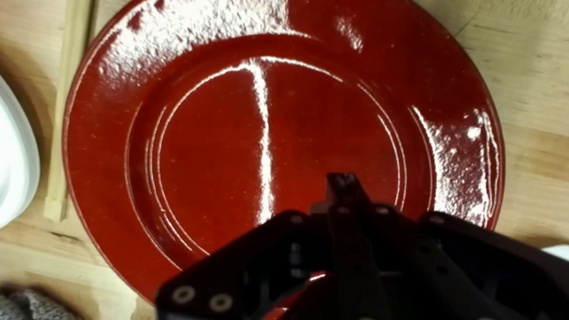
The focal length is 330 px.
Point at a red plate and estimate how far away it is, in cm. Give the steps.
Position in the image: (213, 147)
Endpoints: (68, 167), (482, 78)
Size in the image = √((482 - 68)² + (167 - 78)²) = 423 px
Physical size ≈ 24.1 cm
Depth = focal length × physical size / size in the image = 330 × 24.1 / 423 = 18.8 cm
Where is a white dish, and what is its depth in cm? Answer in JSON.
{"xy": [20, 151], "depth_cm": 21.0}
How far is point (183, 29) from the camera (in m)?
0.171
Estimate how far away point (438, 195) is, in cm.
19.1
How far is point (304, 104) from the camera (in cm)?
19.1
